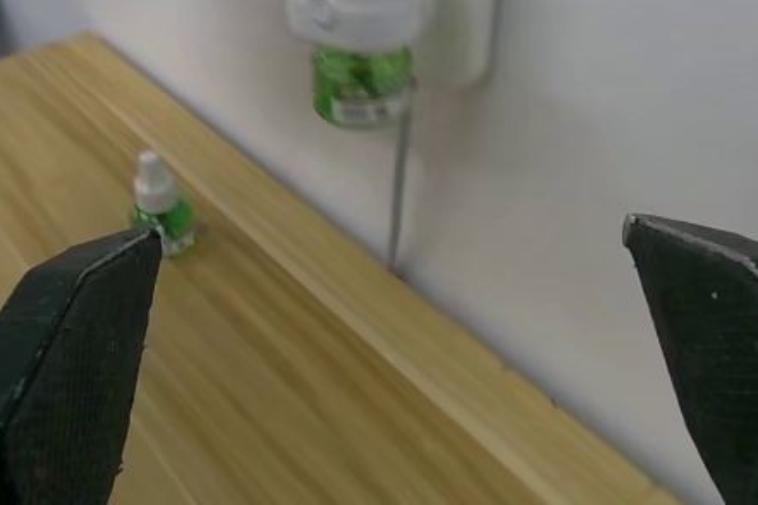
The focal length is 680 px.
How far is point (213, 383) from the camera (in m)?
0.403
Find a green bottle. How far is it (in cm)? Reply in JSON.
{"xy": [162, 208], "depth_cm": 47.7}
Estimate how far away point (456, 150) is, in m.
0.398
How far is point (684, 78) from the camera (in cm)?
27.4
